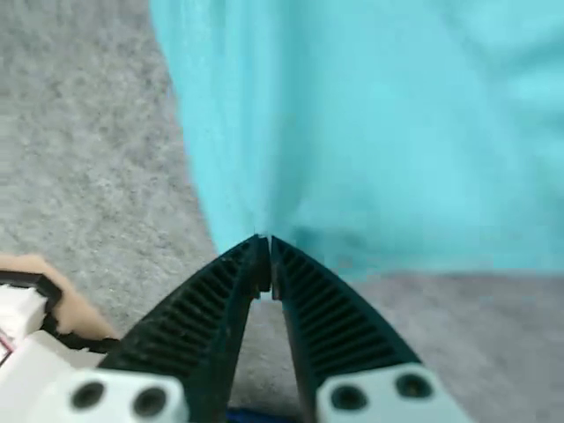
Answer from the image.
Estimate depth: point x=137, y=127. Its depth is about 13.8 centimeters.
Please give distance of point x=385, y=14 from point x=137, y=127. I get 8.7 centimeters.
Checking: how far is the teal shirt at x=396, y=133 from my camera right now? Close to 12.1 centimeters.
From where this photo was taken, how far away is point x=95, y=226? It's roughly 17.1 centimeters from the lens.
